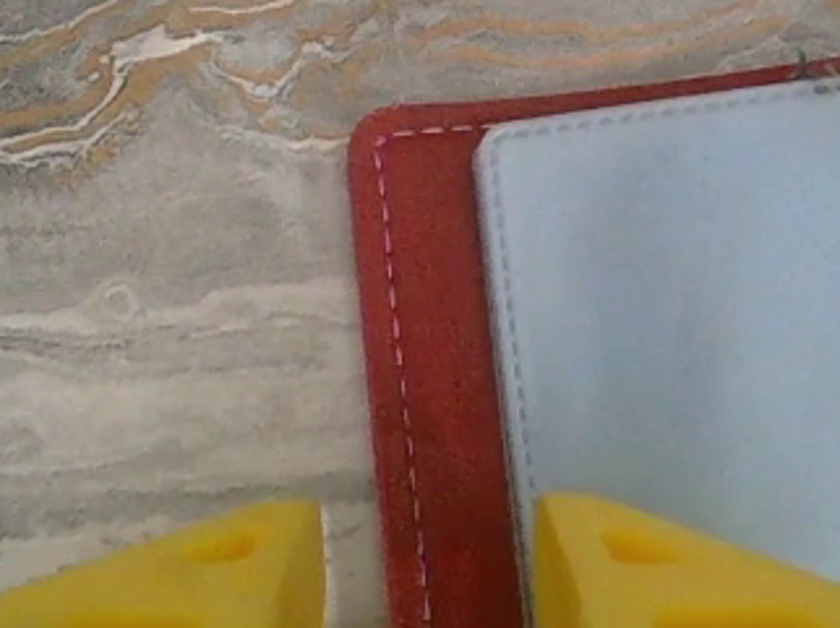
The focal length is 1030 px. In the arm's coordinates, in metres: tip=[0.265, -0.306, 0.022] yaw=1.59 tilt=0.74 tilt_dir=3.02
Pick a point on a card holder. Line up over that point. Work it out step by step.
Card holder: at (439, 327)
Going straight down, the gripper lands at: (420, 551)
Offset right in the picture ≈ 0.001 m
Offset up in the picture ≈ 0.021 m
Picture right, in the arm's axes = (cos(yaw), sin(yaw)) = (cos(1.59), sin(1.59)) = (-0.019, 1.000)
Picture up, in the arm's axes = (-sin(yaw), cos(yaw)) = (-1.000, -0.019)
Move = offset right × picture right + offset up × picture up = 0.001 × (-0.019, 1.000) + 0.021 × (-1.000, -0.019) = (-0.021, 0.001) m
Target = tip + move = (0.265, -0.306) + (-0.021, 0.001) = (0.244, -0.305) m
Distance to move = √((-0.021)² + 0.001²) = 0.021 m
Lined up before the move (within 0.02 m)? 0.021 ≥ 0.02, so no
